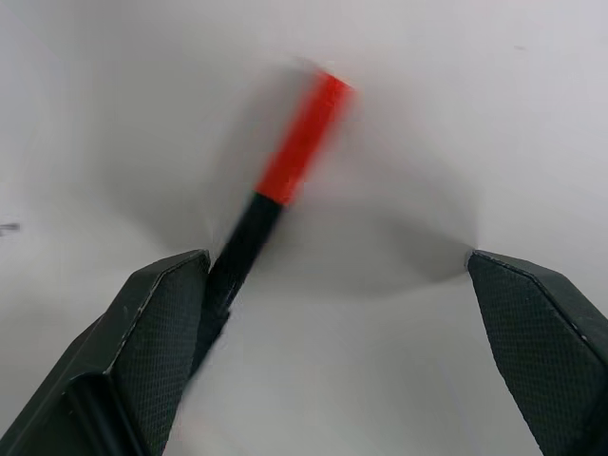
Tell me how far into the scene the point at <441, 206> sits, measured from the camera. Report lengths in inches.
3.8 inches
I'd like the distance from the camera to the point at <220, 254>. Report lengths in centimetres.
10.3 centimetres
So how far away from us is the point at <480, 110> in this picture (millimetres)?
89 millimetres
